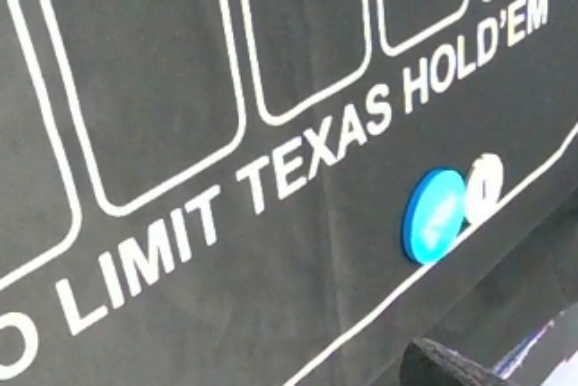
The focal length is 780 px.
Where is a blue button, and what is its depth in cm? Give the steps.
Location: (437, 205)
Edges: (419, 263), (450, 169)
Apparent size = √((450 − 419)² + (263 − 169)²) = 99 px
True size ≈ 5.0 cm
Distance from the camera = focal length × true size ÷ apparent size = 780 × 5.0 ÷ 99 = 39.4 cm
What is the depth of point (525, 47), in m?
0.422
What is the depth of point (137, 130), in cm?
26.0
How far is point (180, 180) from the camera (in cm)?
27.9
